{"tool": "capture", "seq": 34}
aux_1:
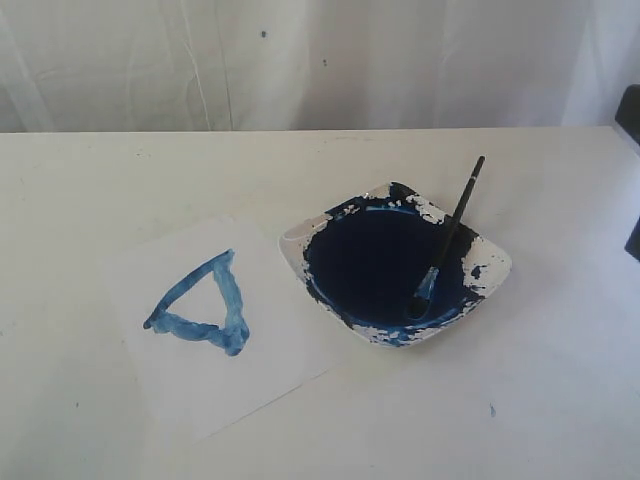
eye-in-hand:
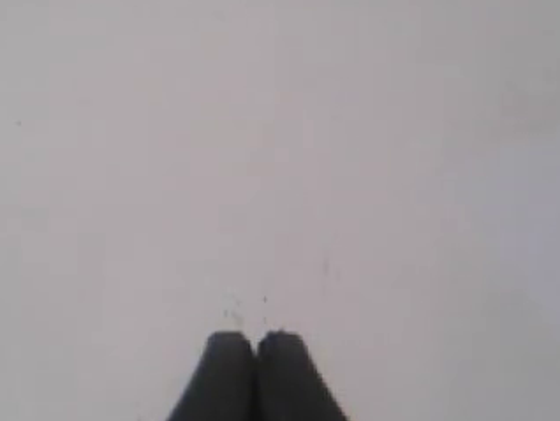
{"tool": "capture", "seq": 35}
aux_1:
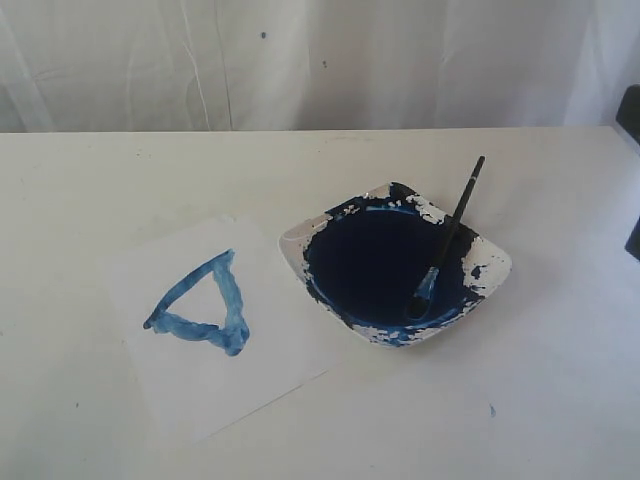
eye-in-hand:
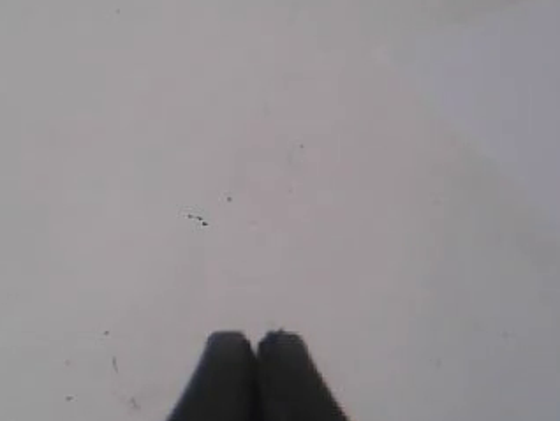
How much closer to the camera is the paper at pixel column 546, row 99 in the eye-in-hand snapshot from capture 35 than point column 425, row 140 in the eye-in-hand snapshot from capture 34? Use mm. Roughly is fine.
57 mm
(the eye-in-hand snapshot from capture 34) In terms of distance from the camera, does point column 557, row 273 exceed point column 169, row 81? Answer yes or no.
no
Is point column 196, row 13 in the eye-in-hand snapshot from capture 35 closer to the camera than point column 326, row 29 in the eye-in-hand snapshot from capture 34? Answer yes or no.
yes
